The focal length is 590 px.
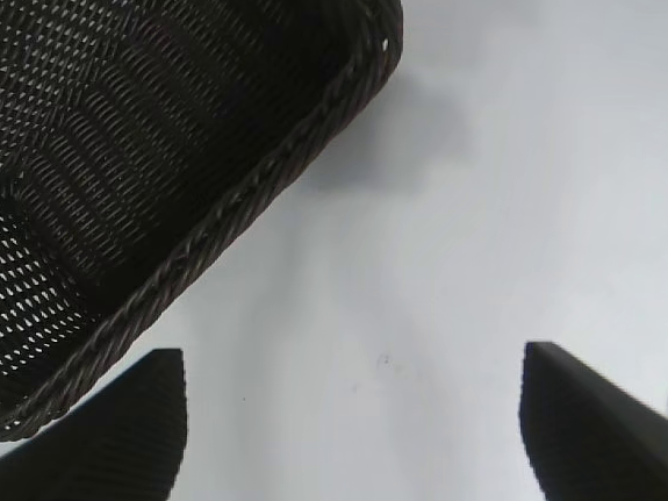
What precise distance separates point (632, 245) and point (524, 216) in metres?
0.053

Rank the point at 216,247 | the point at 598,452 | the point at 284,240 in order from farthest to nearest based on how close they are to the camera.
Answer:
the point at 284,240 → the point at 216,247 → the point at 598,452

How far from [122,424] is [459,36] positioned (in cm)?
28.5

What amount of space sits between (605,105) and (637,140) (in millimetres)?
23

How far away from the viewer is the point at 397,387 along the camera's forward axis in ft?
1.070

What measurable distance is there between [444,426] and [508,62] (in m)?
0.196

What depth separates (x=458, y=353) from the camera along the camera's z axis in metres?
0.318

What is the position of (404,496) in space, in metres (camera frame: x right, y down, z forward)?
(0.038, 0.132, 0.325)

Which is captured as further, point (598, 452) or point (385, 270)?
point (385, 270)

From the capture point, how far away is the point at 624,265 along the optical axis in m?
0.299

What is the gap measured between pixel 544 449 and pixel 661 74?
25.3 centimetres

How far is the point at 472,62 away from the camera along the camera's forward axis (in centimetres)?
31.7

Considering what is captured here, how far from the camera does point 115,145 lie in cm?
36.4

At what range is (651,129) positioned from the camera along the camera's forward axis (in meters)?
0.295

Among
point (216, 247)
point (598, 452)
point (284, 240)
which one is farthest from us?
point (284, 240)

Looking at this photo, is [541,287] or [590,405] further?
[541,287]

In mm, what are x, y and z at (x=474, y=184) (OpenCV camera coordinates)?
(75, -35, 316)

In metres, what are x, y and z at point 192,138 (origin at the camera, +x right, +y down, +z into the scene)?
(-0.084, -0.066, 0.355)

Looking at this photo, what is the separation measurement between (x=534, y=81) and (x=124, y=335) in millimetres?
238

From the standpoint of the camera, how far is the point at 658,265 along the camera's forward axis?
0.295 m

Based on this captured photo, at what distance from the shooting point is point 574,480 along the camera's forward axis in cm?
9.9

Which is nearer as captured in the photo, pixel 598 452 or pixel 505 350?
pixel 598 452

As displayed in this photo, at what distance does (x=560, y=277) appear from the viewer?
1.005 feet
